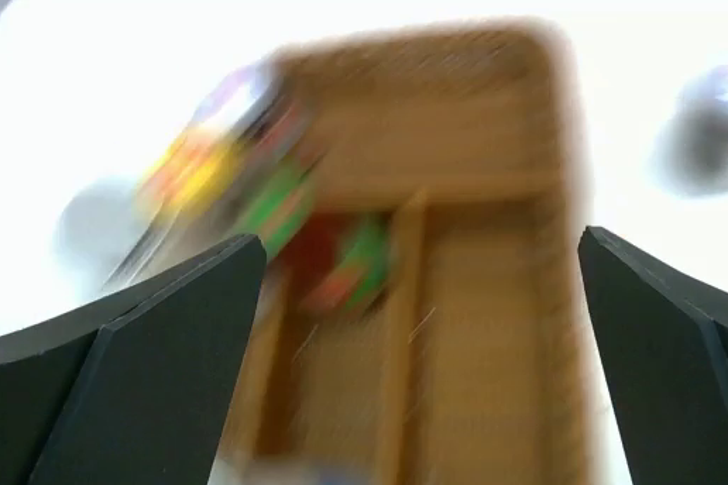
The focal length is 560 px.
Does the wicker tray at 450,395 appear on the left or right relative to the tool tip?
Hmm, right.

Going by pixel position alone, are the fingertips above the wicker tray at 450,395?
Yes.

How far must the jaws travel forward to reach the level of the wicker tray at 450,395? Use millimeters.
Roughly 32 millimeters.

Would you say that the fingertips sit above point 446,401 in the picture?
Yes.

